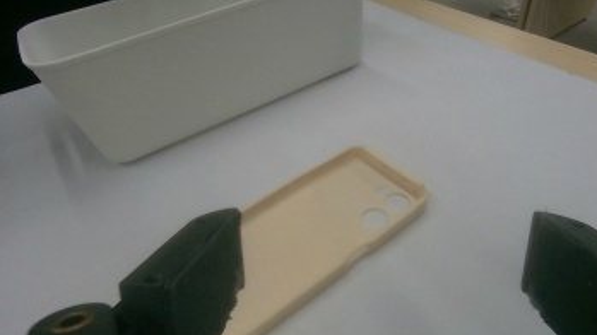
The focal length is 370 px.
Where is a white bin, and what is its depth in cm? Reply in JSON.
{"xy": [153, 67], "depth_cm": 27.1}
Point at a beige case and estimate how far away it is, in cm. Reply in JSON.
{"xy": [337, 212], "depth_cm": 25.5}
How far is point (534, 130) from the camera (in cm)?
29.5
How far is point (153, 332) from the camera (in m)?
0.064
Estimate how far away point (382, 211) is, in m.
0.252
